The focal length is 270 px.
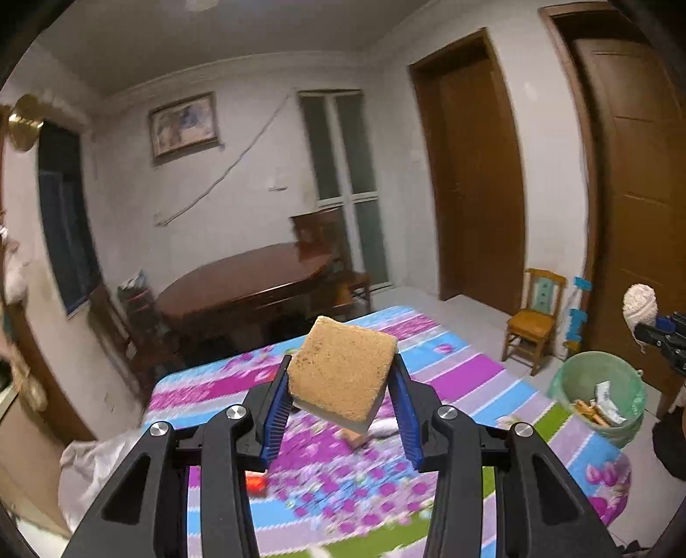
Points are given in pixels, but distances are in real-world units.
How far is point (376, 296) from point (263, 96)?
2.094 metres

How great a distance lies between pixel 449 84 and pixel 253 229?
196.4 centimetres

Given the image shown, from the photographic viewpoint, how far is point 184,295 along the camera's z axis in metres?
1.256

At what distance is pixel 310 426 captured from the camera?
406 mm

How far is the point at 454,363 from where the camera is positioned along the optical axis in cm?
49.3

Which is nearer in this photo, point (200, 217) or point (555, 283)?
point (555, 283)

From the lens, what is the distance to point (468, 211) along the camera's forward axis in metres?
1.884

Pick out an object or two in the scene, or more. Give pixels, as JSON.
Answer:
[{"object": "green bin", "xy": [602, 392]}]

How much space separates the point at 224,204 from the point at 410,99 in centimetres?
173.1

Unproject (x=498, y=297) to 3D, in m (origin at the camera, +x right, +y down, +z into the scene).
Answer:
(1.200, 0.132, 1.811)

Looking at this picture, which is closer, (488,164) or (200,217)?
(488,164)

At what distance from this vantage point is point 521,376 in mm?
1157

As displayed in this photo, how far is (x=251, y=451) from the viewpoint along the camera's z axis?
5.7 cm

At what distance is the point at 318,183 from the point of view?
2.196 meters

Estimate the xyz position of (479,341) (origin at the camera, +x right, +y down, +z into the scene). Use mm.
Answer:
(893, 398, 1556)

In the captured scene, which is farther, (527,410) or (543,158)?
(543,158)

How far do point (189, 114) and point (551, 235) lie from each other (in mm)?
2621

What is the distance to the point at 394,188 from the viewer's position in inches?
94.85
